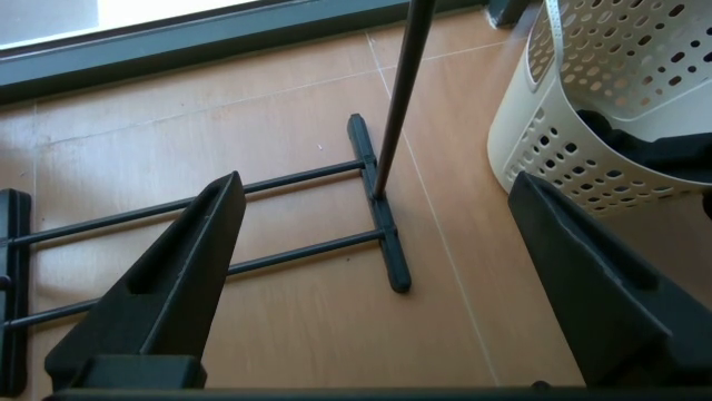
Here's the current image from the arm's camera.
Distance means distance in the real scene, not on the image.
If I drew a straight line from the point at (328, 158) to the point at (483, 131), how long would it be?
35.9 cm
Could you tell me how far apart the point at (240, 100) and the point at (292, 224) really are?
31.3 cm
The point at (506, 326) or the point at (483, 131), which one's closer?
the point at (506, 326)
